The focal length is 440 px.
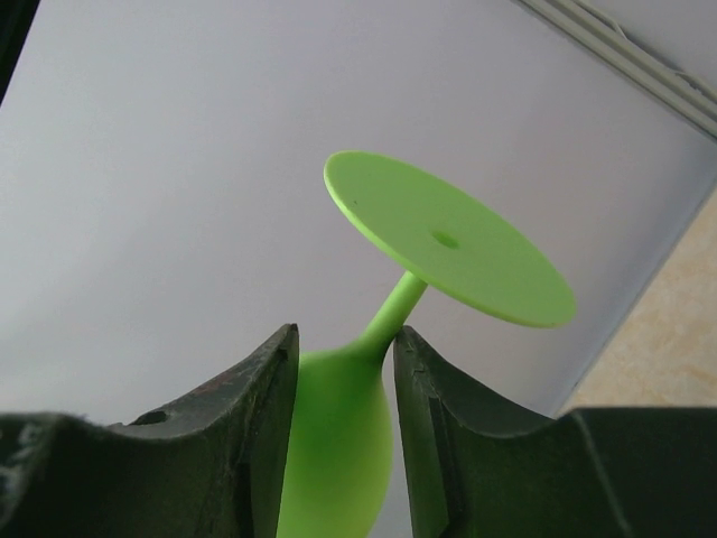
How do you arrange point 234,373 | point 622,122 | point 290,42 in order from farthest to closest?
point 622,122
point 290,42
point 234,373

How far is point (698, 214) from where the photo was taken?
2.128 feet

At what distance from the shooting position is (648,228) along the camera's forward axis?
2.256 ft

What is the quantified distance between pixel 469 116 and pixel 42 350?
747 millimetres

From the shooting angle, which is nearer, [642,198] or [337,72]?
[337,72]

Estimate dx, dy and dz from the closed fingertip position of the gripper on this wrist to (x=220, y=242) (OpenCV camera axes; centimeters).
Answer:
(-20.2, -6.5, 50.4)

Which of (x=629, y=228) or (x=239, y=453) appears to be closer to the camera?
(x=239, y=453)

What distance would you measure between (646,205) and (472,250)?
0.709 m

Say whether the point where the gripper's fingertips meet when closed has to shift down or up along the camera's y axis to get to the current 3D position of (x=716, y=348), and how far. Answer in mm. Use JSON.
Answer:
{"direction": "down", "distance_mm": 68}

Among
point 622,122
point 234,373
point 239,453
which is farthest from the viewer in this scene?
point 622,122

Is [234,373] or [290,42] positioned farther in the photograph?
[290,42]

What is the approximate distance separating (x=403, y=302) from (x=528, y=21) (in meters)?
0.641

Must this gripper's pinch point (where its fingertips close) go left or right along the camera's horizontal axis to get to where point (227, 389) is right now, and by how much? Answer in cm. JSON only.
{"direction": "left", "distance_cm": 2.3}

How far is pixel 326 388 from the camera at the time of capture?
136mm

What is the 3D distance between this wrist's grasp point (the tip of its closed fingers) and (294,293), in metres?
0.536

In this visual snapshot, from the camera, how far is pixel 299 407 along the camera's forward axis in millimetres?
134

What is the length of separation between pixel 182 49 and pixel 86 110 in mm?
158

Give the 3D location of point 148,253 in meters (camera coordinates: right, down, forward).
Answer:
(-0.313, -0.028, 0.652)

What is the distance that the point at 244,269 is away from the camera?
664 millimetres

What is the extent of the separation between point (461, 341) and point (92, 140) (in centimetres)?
62.5

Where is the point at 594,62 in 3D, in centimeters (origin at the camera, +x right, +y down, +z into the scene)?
(34.0, -30.3, 62.6)

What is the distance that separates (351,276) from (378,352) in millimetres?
533

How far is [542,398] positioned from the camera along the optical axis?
29.39 inches

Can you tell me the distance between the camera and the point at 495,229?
0.443 feet

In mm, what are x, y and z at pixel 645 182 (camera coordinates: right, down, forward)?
(444, -140, 671)

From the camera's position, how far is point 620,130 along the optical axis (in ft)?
2.135

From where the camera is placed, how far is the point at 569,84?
2.073 ft
